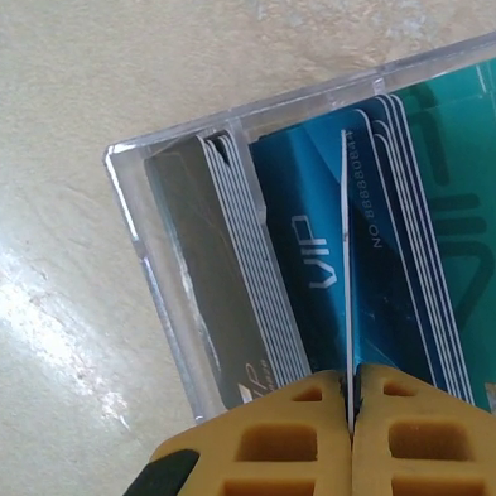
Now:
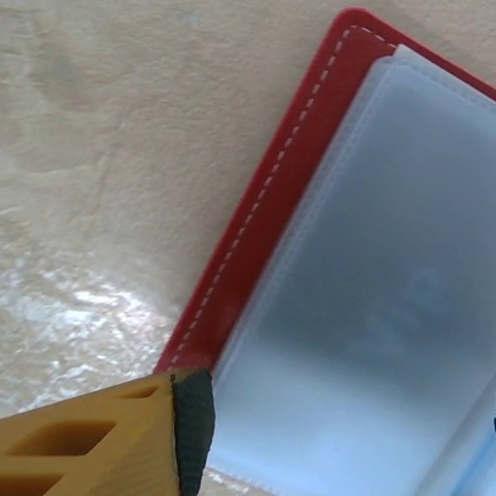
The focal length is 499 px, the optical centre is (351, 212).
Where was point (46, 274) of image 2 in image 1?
out of view
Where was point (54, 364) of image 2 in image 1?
out of view
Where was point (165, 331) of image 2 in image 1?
out of view
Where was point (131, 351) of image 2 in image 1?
out of view
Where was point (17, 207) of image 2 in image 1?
out of view
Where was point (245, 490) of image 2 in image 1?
out of view
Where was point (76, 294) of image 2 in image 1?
out of view
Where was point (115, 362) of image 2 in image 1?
out of view
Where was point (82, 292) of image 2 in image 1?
out of view
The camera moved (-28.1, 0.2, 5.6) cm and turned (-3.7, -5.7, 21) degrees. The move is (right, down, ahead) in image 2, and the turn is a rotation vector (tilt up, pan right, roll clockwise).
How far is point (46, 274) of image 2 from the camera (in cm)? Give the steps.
Same point in image 1: out of view, so can't triangulate
Depth ≈ 11.0 cm
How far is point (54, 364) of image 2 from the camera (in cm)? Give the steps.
Same point in image 1: out of view, so can't triangulate
Depth ≈ 11.4 cm
